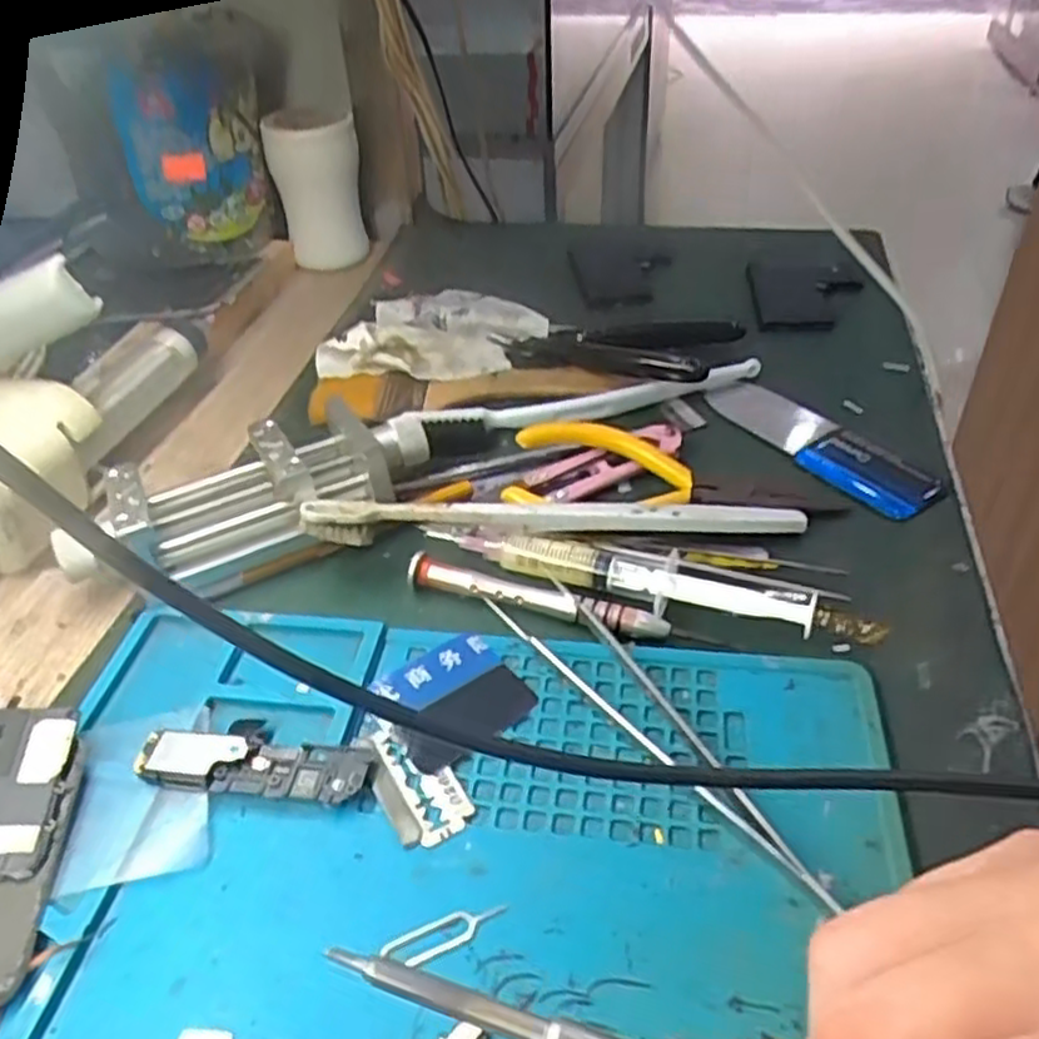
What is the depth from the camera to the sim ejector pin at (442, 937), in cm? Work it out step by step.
Edges: (392, 959), (504, 906)
Real size across the line of sight ≈ 3.1 cm
Size in pixels = sqrt((504 - 392)^2 + (959 - 906)^2) = 124 px
Focal length ≈ 860 px
Depth = focal length * real size / size in pixels = 860 * 3.1 / 124 = 21.5 cm
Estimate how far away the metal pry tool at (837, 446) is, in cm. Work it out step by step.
Edges: (714, 391), (922, 511)
Real size across the line of sight ≈ 10.2 cm
Size in pixels = sqrt((922 - 714)^2 + (511 - 391)^2) = 240 px
Depth = focal length * real size / size in pixels = 860 * 10.2 / 240 = 36.5 cm
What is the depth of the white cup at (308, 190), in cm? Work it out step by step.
Edges: (304, 109), (331, 271)
Real size across the line of sight ≈ 10.3 cm
Size in pixels = sqrt((331 - 304)^2 + (271 - 109)^2) = 164 px
Depth = focal length * real size / size in pixels = 860 * 10.3 / 164 = 54.0 cm
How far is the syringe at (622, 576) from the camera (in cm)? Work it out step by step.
Edges: (427, 530), (815, 615)
Real size across the line of sight ≈ 14.2 cm
Size in pixels = sqrt((815 - 427)^2 + (615 - 530)^2) = 397 px
Depth = focal length * real size / size in pixels = 860 * 14.2 / 397 = 30.8 cm
